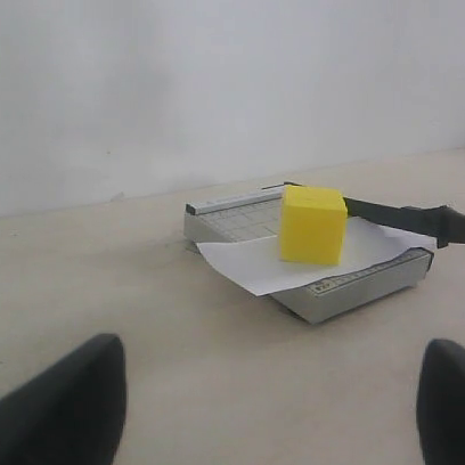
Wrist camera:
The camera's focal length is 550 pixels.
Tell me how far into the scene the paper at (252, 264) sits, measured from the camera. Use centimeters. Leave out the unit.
53.6
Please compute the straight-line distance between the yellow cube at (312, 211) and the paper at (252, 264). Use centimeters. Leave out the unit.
7.9
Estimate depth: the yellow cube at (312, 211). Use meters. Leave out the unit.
0.530
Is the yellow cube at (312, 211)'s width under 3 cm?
Nope.
